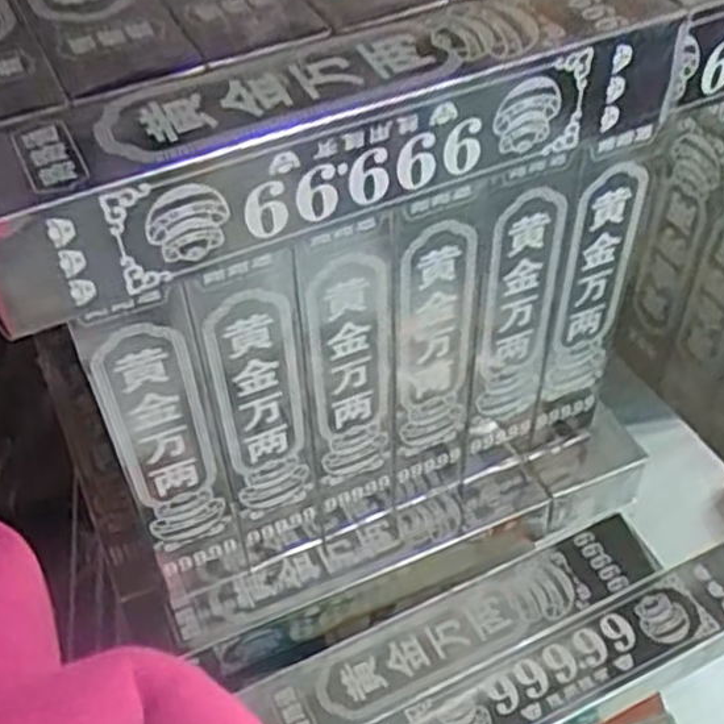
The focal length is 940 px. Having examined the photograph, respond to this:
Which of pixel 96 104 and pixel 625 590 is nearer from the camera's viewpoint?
pixel 96 104

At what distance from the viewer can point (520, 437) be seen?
1.648ft

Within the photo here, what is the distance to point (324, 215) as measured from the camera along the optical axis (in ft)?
0.981

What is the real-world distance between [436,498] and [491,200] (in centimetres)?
19.4

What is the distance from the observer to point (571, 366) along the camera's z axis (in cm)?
47.6

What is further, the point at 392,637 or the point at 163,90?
the point at 392,637

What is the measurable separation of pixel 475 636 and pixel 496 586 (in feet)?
0.098

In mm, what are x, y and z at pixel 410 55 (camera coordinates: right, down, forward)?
(15, -95, 302)

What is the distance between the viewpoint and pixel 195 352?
363mm

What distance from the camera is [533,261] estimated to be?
0.412 m

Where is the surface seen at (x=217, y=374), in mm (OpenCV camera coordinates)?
(-58, 5, 377)

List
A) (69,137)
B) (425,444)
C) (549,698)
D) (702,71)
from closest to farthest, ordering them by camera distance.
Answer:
(69,137)
(702,71)
(549,698)
(425,444)

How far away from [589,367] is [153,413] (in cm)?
22.9

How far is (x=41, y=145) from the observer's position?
27.7 centimetres

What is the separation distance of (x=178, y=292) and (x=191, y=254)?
0.151ft

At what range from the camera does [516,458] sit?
0.516 metres

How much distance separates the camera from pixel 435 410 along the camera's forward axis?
1.487 ft

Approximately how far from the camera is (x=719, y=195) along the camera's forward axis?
48.8 centimetres

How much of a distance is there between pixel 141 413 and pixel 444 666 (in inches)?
7.47

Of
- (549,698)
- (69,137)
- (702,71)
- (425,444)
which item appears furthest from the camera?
(425,444)

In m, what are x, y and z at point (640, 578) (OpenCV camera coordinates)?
(0.142, 0.110, 0.468)

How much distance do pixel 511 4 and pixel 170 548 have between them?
0.273 m

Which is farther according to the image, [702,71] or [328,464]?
[328,464]
